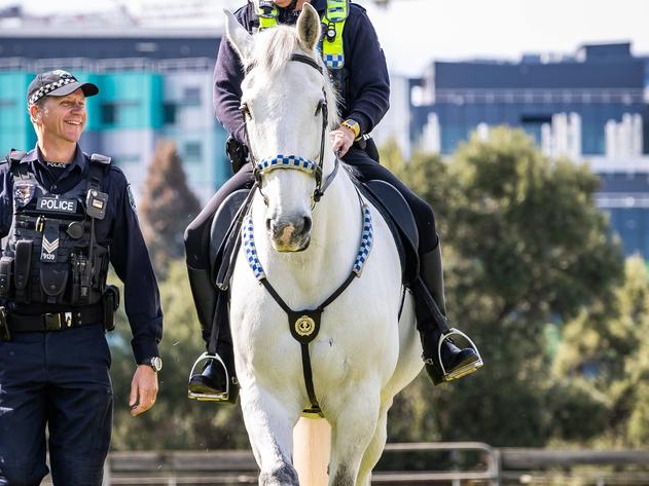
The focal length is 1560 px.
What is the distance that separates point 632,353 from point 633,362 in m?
3.46

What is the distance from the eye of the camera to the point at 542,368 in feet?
162

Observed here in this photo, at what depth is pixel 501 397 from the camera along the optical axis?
4598 centimetres

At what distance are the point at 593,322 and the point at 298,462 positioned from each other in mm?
44833

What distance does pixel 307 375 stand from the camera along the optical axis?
310 inches

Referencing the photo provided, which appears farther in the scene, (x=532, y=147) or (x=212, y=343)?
(x=532, y=147)

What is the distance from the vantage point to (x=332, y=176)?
797 cm

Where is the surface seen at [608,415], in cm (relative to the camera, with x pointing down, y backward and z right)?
(573, -5254, 938)

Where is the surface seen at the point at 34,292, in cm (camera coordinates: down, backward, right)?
(26, -815, -152)

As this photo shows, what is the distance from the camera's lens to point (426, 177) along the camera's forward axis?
49466 mm

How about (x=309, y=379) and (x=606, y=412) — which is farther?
(x=606, y=412)

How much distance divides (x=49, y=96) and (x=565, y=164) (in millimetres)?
43752

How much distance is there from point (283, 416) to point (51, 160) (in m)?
1.94

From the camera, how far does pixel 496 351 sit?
4717 cm

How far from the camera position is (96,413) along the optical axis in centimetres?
821

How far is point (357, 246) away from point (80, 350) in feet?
5.12

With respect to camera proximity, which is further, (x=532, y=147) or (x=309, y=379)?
(x=532, y=147)

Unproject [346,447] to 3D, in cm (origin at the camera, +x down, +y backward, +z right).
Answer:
(105, -801, 11)

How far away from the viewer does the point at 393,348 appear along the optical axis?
8313 millimetres

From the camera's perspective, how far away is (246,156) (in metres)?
8.70

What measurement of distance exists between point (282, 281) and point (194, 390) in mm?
900
